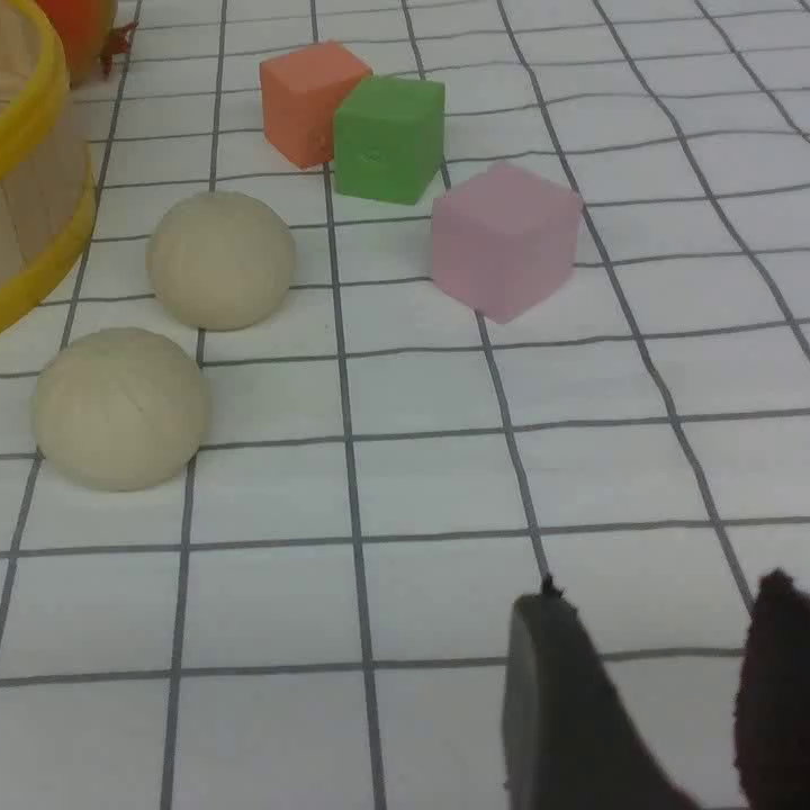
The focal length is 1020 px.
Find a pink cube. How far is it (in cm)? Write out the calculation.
Pixel: (506, 239)
Edge pixels: (431, 212), (573, 273)
Size in pixels = sqrt((573 - 431)^2 + (273 - 212)^2) = 155 px
Actual size ≈ 5.2 cm
Distance = focal length * actual size / size in pixels = 1020 * 5.2 / 155 = 34.2 cm
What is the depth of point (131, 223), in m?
0.401
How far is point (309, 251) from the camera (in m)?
0.373
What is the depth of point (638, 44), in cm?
46.0
